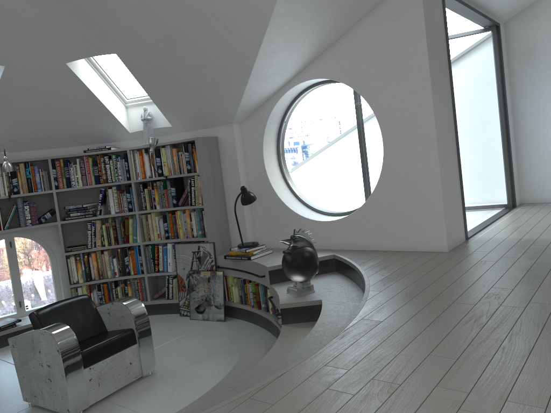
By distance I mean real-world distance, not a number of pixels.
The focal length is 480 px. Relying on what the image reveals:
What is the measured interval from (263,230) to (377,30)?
249 centimetres

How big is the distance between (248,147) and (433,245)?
2.34 metres

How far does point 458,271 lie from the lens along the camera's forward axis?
11.7 ft

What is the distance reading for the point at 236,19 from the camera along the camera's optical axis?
3.85 metres

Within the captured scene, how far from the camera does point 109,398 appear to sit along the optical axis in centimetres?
372

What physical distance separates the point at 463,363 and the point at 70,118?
4966 millimetres

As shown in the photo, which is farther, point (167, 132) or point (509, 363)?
point (167, 132)

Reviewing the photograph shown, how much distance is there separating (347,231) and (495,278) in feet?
5.77

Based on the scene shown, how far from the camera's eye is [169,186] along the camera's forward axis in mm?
5658

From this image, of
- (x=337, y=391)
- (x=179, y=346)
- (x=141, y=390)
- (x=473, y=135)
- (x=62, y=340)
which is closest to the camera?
(x=337, y=391)

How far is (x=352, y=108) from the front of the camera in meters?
35.5

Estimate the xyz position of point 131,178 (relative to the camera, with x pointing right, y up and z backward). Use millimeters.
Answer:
(-1731, 161, -5714)

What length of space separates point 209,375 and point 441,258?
216 centimetres

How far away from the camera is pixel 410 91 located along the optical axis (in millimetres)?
4258

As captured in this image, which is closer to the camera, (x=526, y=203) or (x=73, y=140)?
(x=73, y=140)

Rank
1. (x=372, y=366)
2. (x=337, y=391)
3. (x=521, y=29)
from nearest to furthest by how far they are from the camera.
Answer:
(x=337, y=391) → (x=372, y=366) → (x=521, y=29)

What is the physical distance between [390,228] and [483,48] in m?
25.3

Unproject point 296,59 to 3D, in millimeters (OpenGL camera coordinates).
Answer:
(206, 1290, -4631)

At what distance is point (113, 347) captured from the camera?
3.77m

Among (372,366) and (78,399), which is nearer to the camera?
(372,366)

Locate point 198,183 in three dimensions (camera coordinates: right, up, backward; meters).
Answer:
(-0.88, 0.10, -5.42)

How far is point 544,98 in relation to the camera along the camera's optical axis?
625cm

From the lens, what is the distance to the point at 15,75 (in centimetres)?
479
